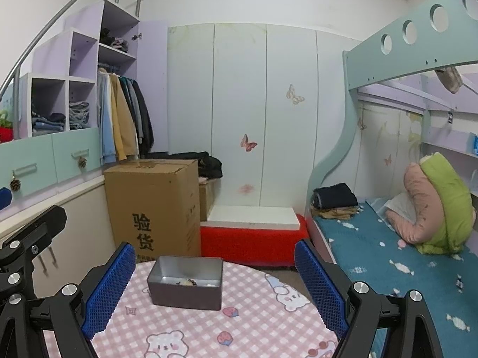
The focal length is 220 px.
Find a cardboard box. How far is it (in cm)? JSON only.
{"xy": [207, 189], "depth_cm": 149.0}
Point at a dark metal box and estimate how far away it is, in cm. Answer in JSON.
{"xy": [170, 273], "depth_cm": 47.7}
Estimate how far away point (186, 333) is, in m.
0.329
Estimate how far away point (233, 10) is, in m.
1.310
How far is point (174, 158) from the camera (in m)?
1.528
